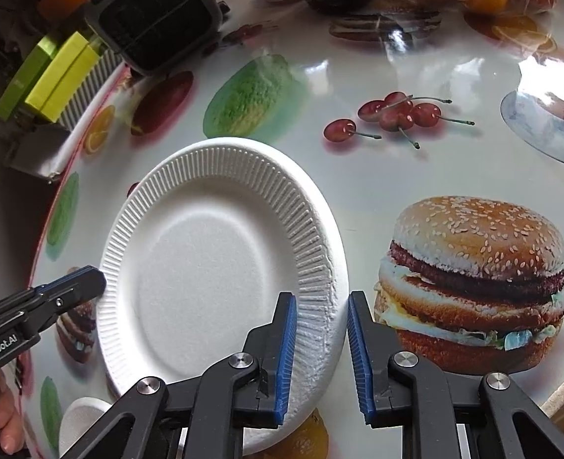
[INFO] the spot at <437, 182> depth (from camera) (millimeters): 137
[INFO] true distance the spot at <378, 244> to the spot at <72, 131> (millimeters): 505
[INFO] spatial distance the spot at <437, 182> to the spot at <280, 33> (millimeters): 202
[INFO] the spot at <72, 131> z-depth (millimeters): 400
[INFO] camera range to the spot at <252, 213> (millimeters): 162
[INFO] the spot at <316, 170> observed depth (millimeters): 168
